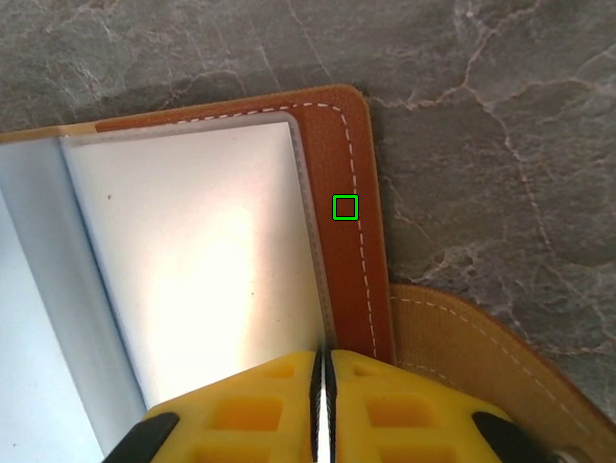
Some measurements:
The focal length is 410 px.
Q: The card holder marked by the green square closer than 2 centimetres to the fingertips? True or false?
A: false
